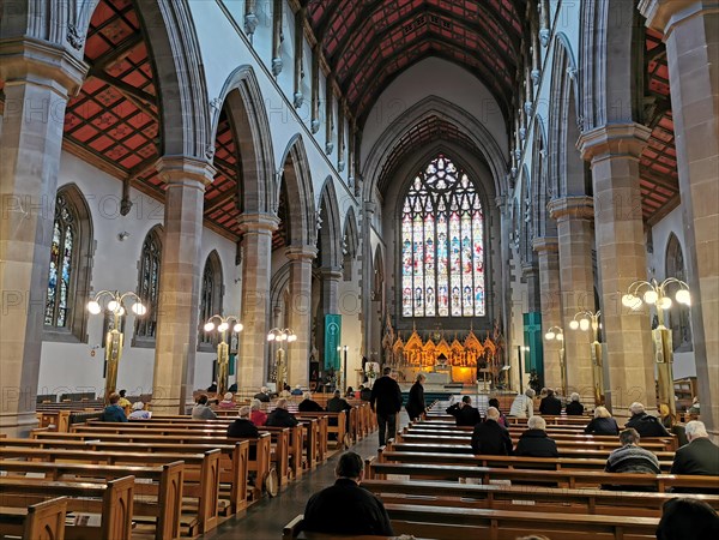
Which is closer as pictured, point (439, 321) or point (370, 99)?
point (370, 99)

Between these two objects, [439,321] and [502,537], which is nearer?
[502,537]

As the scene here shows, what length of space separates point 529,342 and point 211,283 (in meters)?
12.1

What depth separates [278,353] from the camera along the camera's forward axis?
53.7ft

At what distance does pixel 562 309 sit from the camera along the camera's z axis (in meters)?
13.0

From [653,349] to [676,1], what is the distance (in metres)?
5.01

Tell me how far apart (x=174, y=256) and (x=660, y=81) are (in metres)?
11.0

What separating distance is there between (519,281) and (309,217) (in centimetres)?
1064

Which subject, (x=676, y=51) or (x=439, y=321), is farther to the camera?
(x=439, y=321)

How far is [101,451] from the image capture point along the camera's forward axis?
462cm

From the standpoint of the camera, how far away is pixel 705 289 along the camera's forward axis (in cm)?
514

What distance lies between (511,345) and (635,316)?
53.8ft

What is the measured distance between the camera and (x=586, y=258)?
39.0 ft

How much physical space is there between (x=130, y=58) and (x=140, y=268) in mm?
6397

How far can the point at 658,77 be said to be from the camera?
40.6 ft

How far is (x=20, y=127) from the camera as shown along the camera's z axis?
6559 millimetres

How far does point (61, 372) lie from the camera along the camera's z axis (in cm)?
1330

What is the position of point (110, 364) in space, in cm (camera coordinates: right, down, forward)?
(-392, 148, 888)

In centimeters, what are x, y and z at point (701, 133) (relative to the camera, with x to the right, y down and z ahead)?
(322, -128, 530)

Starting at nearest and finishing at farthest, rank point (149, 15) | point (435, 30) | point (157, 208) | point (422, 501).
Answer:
1. point (422, 501)
2. point (149, 15)
3. point (157, 208)
4. point (435, 30)

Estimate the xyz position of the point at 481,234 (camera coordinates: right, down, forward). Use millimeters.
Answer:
(6666, -1937, 30875)

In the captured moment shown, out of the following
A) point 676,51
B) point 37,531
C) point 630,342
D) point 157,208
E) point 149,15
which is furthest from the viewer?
point 157,208

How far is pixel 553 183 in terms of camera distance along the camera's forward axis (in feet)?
41.4
